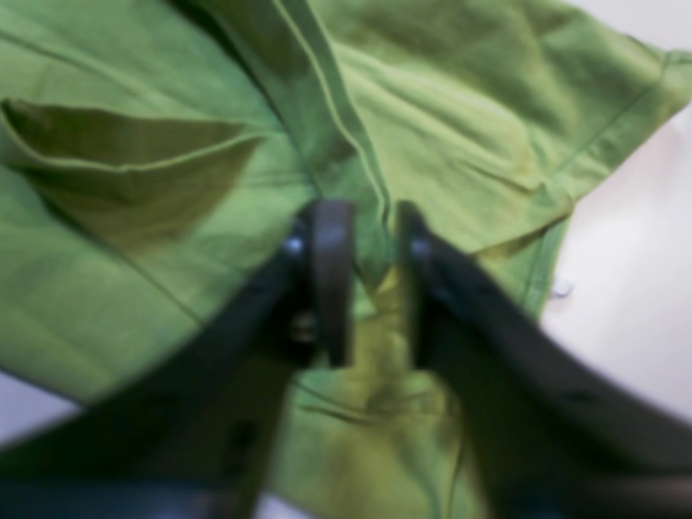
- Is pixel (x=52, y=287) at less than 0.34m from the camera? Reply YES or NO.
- YES.
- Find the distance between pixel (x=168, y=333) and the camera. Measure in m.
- Around 0.13m.
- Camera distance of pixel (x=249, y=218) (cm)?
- Around 14cm.
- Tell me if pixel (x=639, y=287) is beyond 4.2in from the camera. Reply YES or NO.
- YES.
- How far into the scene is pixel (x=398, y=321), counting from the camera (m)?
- Around 0.15m.
